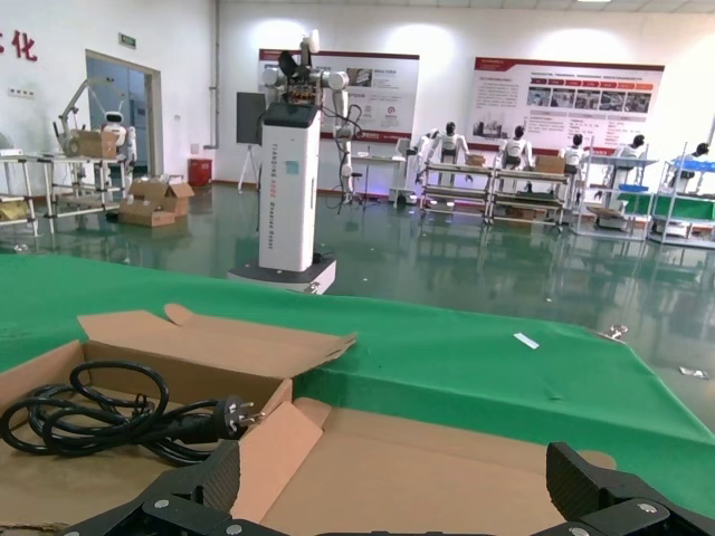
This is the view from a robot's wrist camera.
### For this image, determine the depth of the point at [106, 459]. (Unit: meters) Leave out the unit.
0.38

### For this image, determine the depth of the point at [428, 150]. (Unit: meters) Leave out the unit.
5.85

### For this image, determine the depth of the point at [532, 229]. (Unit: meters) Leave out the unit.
5.53

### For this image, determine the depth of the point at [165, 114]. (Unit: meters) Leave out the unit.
6.11

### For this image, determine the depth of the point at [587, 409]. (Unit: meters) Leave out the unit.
0.49

